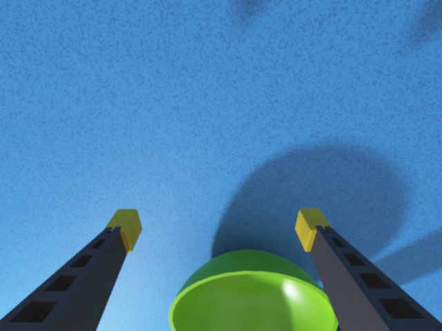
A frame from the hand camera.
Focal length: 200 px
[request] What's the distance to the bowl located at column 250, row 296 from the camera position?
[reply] 8.1 inches
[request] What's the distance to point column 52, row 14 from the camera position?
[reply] 4.3 inches
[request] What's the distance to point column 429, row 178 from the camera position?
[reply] 5.6 inches
